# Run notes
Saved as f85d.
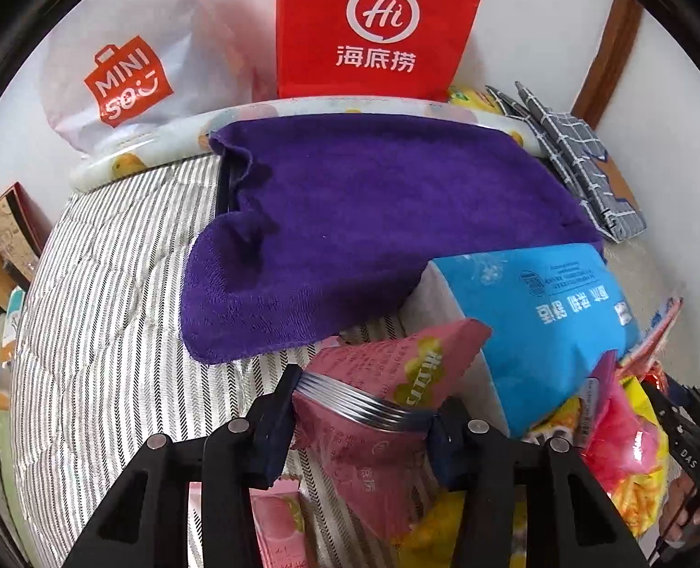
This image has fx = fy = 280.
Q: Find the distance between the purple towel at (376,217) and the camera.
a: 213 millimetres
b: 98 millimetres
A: a
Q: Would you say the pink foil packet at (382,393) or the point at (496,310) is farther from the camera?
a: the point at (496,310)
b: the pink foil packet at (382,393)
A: a
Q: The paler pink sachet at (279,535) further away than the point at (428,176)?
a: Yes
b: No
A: b
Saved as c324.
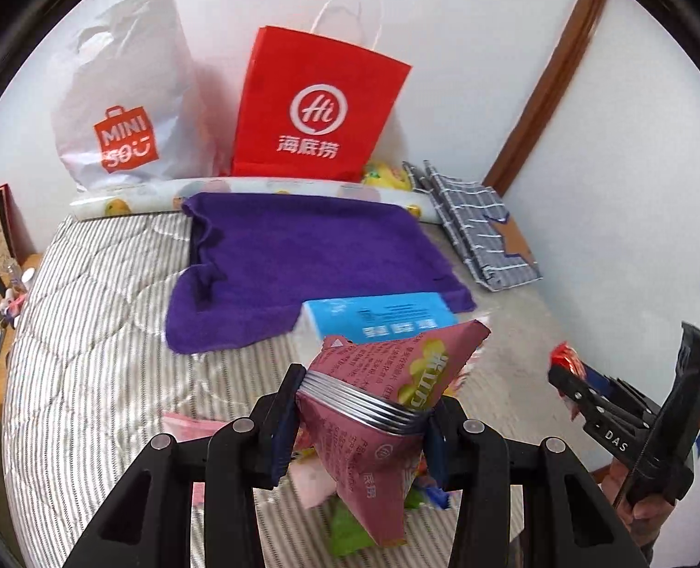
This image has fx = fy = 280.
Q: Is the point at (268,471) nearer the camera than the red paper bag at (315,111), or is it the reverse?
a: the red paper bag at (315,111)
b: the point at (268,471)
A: b
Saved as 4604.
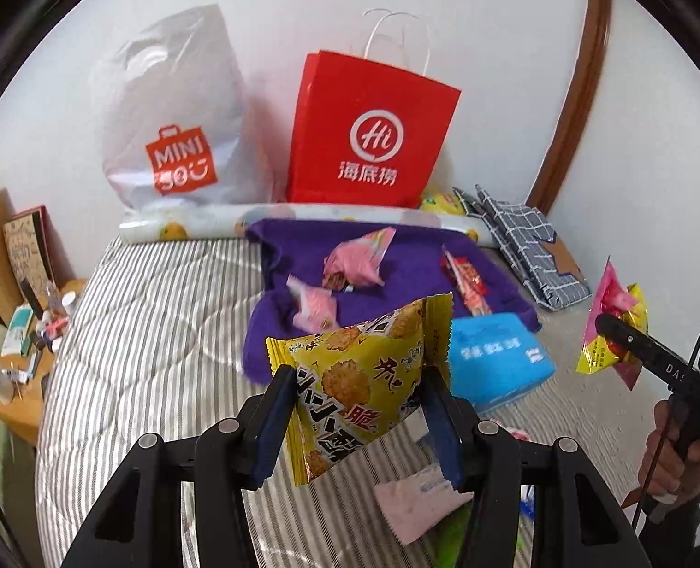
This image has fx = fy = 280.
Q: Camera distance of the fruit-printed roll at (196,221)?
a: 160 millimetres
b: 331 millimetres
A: b
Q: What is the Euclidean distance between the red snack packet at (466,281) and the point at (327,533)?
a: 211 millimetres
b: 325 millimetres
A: b
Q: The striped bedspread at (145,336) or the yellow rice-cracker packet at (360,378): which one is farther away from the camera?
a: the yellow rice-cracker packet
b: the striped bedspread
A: b
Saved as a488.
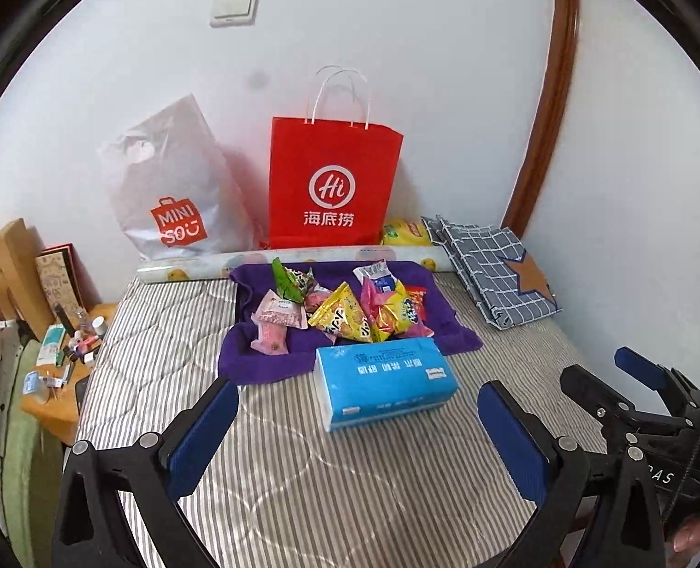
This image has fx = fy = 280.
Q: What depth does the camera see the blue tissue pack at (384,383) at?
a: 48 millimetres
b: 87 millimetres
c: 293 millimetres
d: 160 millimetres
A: c
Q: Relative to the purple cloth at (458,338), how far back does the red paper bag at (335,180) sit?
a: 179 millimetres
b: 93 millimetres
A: b
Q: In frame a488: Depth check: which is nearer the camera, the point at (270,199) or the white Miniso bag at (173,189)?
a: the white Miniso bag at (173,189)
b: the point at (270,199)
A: a
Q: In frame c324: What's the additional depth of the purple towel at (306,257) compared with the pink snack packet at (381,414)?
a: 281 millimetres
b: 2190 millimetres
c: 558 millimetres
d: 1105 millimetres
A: a
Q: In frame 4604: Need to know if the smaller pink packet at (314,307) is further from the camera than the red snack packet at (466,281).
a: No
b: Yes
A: a
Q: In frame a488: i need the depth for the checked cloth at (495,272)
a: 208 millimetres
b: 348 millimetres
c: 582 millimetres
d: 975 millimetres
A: c
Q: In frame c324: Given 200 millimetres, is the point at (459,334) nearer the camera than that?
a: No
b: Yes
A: b
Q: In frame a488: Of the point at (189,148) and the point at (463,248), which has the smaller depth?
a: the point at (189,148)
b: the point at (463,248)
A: a
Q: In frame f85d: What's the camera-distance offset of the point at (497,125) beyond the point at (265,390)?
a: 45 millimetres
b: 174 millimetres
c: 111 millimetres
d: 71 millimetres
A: b
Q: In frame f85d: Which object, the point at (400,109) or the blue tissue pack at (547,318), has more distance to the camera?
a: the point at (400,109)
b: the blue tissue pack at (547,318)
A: a
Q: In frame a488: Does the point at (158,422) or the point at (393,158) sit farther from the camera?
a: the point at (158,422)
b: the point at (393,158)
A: b
